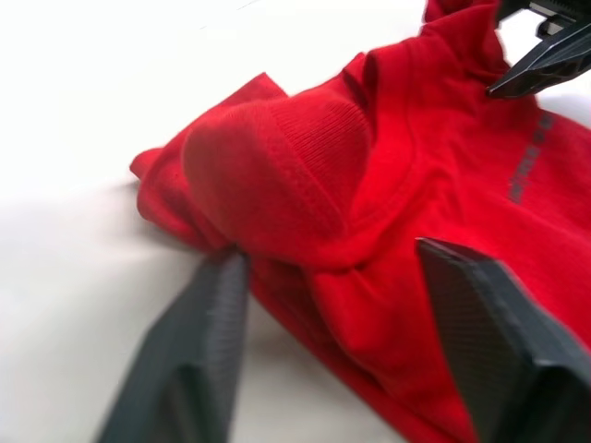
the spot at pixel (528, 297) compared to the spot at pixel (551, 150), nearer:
The spot at pixel (528, 297)
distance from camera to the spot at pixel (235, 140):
80mm
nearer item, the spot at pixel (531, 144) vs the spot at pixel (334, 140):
The spot at pixel (334, 140)
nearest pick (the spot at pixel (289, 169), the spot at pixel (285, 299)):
The spot at pixel (289, 169)
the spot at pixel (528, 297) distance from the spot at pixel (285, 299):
60mm
